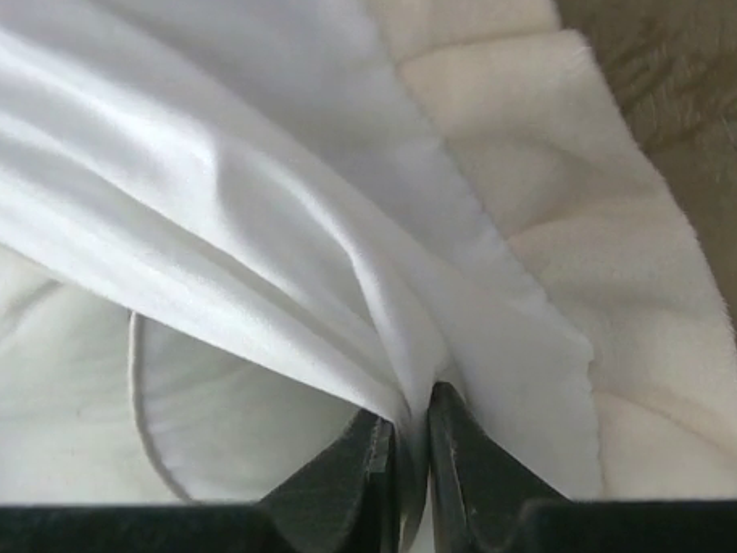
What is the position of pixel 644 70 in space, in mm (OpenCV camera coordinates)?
(87, -65, 215)

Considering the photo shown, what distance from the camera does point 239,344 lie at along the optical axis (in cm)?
14.4

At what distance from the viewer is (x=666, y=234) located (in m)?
0.156

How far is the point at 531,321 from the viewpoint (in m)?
0.142

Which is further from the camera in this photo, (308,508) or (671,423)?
(671,423)

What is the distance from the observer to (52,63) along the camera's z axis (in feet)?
0.515

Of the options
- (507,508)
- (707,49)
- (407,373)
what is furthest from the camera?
(707,49)

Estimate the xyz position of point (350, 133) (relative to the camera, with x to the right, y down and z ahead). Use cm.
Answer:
(-0.4, -3.3, 16.1)

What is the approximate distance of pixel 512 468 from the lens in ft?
0.314

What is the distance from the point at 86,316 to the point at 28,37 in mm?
68

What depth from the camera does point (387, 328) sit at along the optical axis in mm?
127

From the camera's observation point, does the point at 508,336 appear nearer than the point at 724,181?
Yes

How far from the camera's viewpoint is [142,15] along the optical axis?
0.160m

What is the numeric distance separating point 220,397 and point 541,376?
83 millimetres

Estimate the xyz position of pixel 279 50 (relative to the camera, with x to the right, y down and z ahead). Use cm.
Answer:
(-2.0, -5.2, 16.4)

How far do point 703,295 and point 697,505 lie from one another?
13.4 centimetres

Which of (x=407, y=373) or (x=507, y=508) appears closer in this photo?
(x=507, y=508)

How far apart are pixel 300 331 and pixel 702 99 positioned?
145 millimetres

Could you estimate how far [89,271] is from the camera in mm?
167

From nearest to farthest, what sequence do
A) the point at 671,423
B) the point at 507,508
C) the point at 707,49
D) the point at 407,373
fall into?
the point at 507,508
the point at 407,373
the point at 671,423
the point at 707,49

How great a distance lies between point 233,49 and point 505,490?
118 millimetres

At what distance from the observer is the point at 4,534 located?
0.035 m

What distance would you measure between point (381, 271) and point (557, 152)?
0.061 metres
